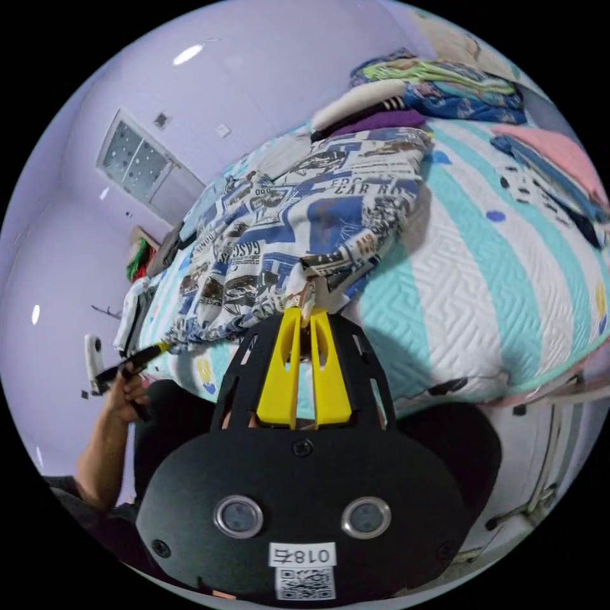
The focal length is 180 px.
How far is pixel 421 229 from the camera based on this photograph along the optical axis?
0.528 feet

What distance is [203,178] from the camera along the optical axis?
1304 mm

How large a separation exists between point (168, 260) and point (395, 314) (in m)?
0.961

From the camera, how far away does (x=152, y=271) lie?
30.76 inches

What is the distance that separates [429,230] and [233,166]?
1583 mm

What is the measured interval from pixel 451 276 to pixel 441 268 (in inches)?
0.47

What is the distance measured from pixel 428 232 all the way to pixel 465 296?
0.079 metres

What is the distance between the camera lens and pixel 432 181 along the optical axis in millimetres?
173

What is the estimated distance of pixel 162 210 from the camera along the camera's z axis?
1.545 m

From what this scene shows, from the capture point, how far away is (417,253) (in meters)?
0.156

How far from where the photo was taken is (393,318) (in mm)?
151

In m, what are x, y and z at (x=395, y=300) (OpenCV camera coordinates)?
(0.083, -0.010, 0.155)

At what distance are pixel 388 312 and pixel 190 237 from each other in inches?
33.24

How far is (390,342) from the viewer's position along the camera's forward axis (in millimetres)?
147

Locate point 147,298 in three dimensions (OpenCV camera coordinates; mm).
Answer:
(-732, -58, 632)

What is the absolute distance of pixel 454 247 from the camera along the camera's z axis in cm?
13.6

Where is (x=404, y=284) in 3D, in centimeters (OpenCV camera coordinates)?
(9.3, -2.5, 15.5)
